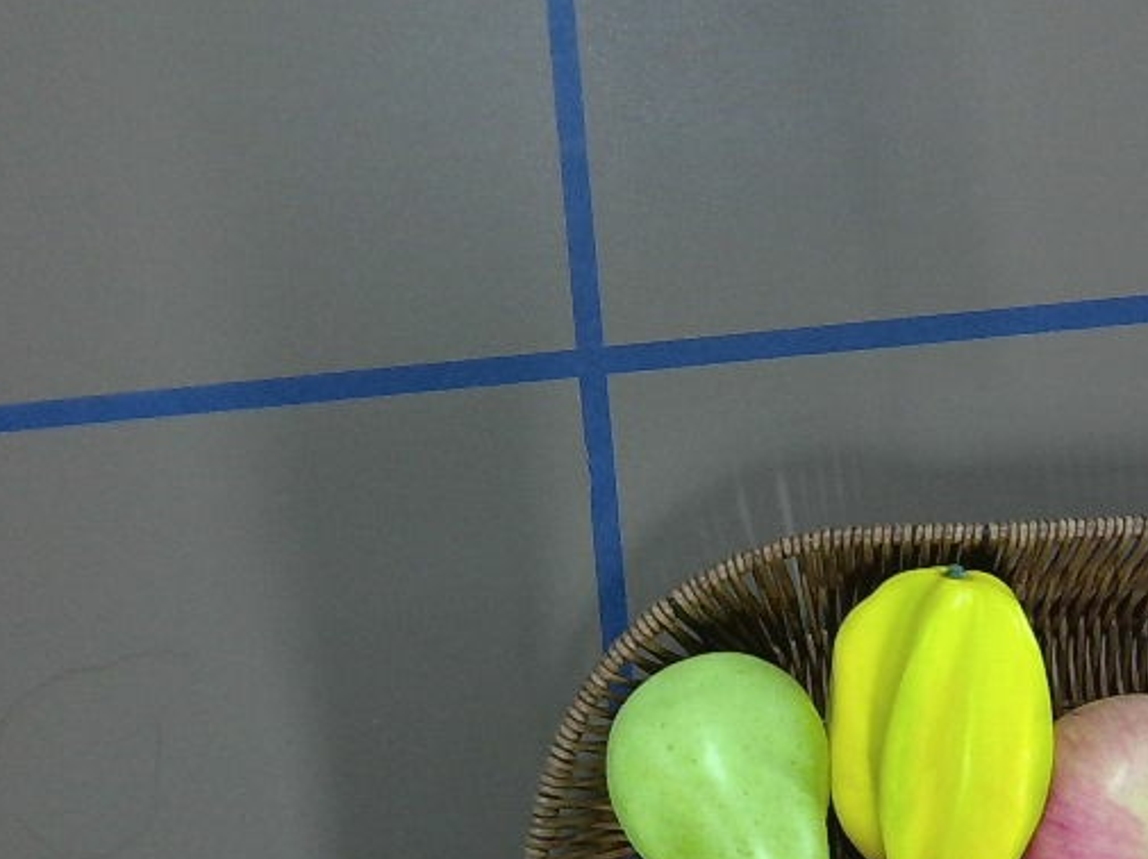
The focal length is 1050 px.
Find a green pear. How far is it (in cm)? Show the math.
Position in the image: (719, 794)
Edges: (610, 799), (829, 794)
Size in pixels = √((829 − 610)² + (799 − 794)²) = 219 px
True size ≈ 6.8 cm
Depth = focal length × true size / size in pixels = 1050 × 6.8 / 219 = 32.6 cm
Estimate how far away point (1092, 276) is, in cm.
38.0
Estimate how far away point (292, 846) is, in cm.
38.2
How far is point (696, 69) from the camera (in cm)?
38.3
